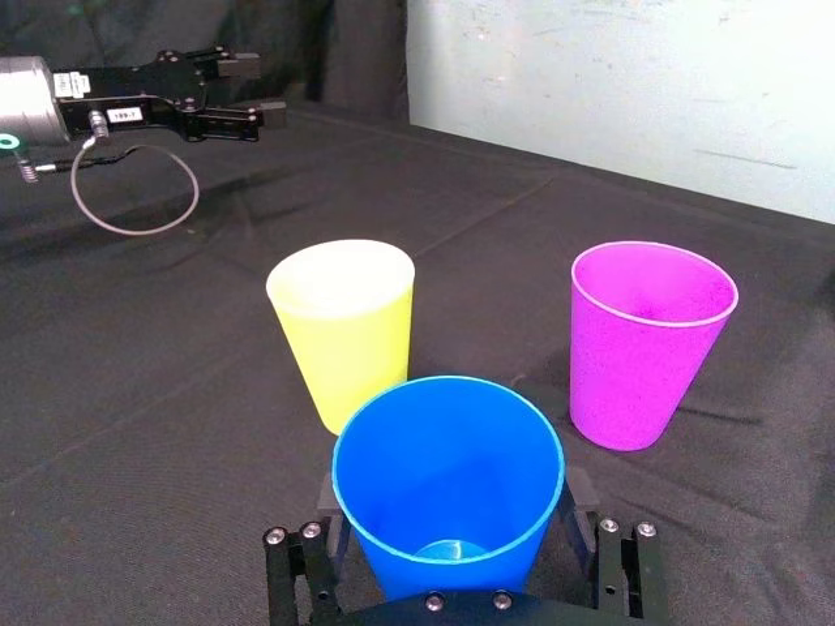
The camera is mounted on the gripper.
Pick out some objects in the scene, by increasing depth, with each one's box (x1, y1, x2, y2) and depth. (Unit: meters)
- magenta plastic cup: [570, 241, 738, 451], 0.251 m
- yellow plastic cup: [266, 240, 415, 434], 0.261 m

